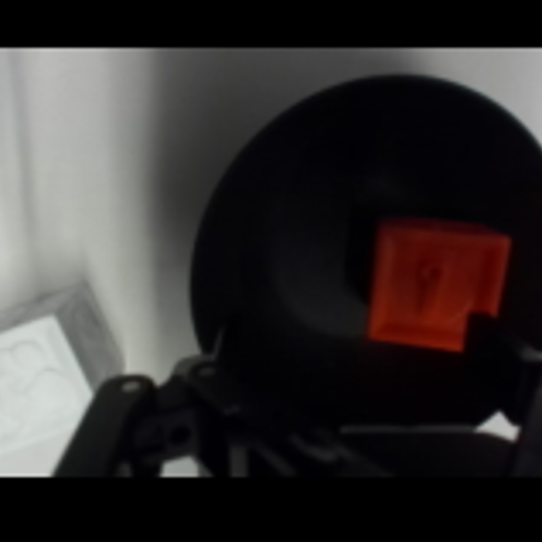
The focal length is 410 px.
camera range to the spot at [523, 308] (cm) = 20.2
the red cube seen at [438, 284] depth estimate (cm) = 19.3
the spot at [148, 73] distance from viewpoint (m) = 0.206
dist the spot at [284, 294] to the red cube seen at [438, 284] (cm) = 8.2
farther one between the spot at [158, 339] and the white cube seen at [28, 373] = spot at [158, 339]
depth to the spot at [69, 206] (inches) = 8.5
